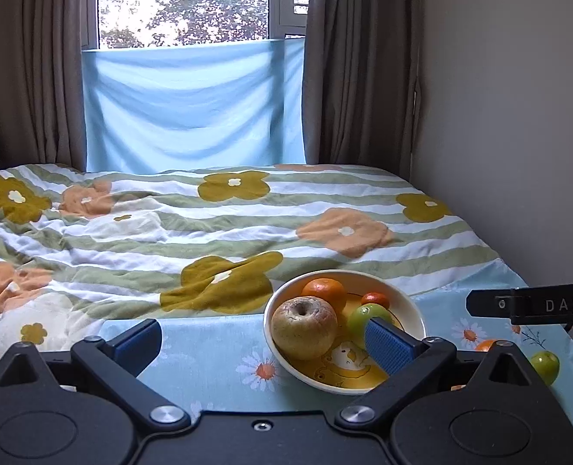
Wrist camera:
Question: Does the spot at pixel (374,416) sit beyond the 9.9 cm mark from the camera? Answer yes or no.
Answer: No

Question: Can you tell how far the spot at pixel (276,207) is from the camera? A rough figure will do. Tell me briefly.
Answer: Estimated at 107 cm.

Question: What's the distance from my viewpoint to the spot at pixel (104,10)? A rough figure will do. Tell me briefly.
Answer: Looks like 113 cm.

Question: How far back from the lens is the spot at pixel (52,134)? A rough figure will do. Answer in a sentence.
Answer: The camera is 120 cm from the spot at pixel (52,134).

